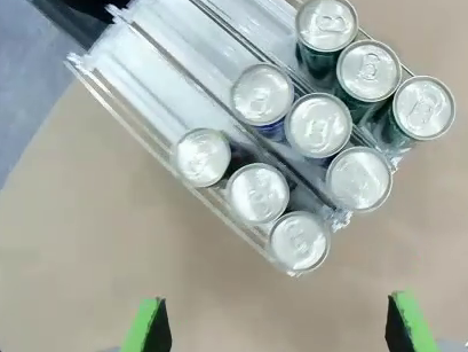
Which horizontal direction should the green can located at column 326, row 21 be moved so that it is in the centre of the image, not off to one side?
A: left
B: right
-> A
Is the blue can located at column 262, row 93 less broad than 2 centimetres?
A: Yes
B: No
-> B
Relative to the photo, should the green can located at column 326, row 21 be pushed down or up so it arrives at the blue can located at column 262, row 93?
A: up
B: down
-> B
